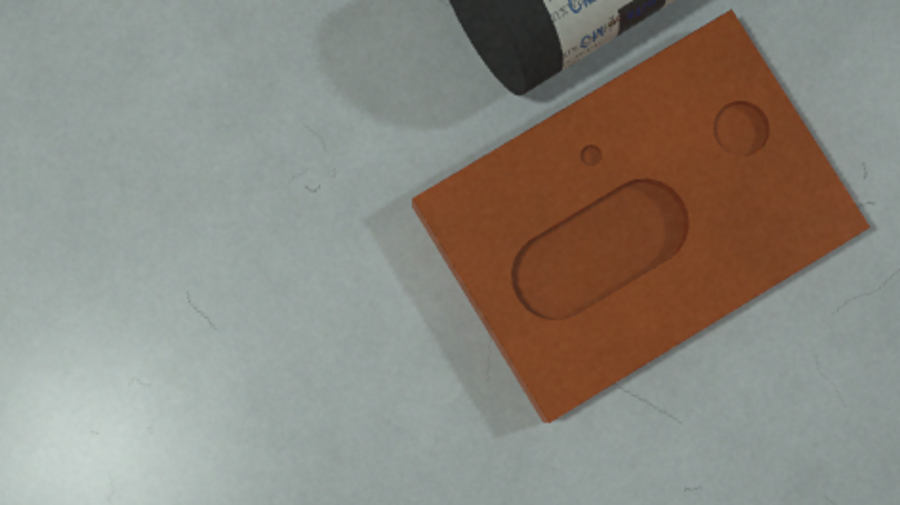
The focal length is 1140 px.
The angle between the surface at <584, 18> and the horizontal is 49 degrees.
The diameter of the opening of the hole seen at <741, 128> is 0.02m.
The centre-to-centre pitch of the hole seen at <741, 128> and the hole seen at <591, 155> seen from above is 0.05m.
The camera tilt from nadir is 8 degrees.
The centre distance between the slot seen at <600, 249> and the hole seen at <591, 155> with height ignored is 0.03m.
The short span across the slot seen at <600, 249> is 0.03m.
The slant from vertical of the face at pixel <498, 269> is 90 degrees.
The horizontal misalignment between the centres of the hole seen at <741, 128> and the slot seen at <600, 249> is 0.06m.
